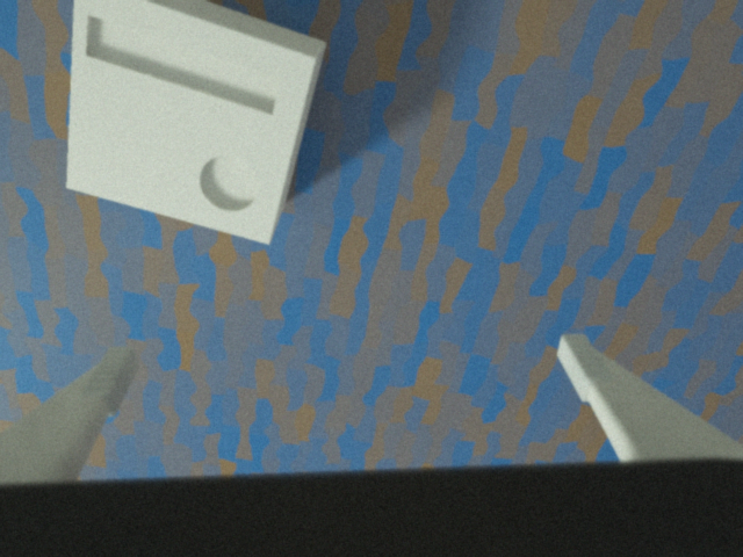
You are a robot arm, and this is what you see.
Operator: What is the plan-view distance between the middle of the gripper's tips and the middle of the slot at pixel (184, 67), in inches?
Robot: 3.3
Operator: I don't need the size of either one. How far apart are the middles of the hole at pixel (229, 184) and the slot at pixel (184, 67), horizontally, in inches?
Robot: 1.9
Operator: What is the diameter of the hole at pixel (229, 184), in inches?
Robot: 1.0
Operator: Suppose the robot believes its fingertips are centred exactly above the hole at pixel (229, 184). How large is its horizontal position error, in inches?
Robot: 2.2
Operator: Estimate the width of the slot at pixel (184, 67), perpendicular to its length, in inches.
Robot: 0.6
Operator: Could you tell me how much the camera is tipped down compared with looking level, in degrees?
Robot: 60
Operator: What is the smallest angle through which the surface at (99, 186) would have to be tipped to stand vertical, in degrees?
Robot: 90
